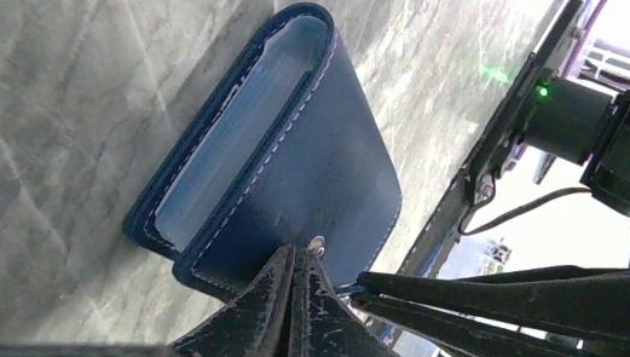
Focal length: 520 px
Give the depth of point 237,113 relative to the camera. Use mm. -> 132 millimeters
Estimate how far from the lens point 403,132 is. Use mm. -> 257 millimeters
Estimate the distance from the camera to point 318,344. Use mm. -> 80 millimeters
depth of point 288,206
Use mm. -> 137 millimeters
Is point 423,75 farther from the camera than point 57,149, or is it the other way around? -> Point 423,75
How far is point 526,284 from me, looking through this camera (mm)? -> 130 millimeters
